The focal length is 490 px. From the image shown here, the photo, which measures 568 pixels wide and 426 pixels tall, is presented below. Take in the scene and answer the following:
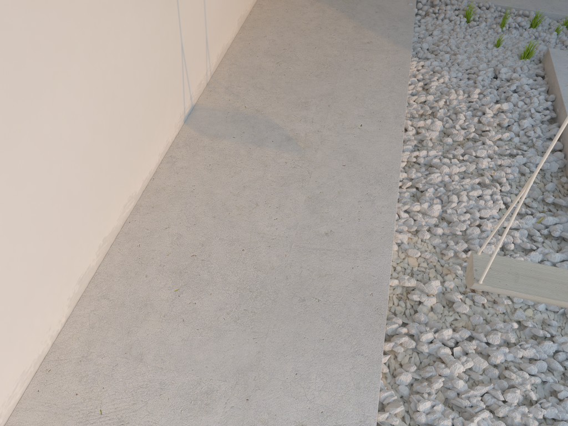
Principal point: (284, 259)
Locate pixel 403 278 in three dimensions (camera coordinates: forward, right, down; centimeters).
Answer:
(191, 47, 8)

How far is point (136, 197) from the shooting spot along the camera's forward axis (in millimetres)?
2044

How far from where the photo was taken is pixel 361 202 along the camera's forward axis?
2143 millimetres

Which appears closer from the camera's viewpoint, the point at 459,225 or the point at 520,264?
the point at 520,264

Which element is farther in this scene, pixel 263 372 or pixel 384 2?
pixel 384 2

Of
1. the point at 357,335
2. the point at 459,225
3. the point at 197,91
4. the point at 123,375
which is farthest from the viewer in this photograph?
the point at 197,91

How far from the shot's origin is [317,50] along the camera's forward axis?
2.97m

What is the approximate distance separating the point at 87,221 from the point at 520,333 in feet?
5.29

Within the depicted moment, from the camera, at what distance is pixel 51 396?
150cm

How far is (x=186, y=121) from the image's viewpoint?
2437mm

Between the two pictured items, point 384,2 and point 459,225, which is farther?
point 384,2

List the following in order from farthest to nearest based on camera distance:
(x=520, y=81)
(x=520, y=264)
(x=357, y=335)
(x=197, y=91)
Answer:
1. (x=520, y=81)
2. (x=197, y=91)
3. (x=357, y=335)
4. (x=520, y=264)

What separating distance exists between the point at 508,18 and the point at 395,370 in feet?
9.52

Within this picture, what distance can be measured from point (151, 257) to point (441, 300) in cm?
113

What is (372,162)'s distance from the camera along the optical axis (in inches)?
91.4

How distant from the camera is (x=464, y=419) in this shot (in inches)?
62.8

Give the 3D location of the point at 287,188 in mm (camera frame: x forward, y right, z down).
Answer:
(2169, 16, -312)

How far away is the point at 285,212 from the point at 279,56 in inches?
50.8

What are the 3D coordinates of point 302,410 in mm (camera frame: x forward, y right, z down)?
(1527, 56, 471)

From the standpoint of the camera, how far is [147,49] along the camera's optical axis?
1.86 metres

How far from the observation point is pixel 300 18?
10.6 ft

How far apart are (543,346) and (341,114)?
4.85 feet

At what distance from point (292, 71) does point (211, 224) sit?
127 cm
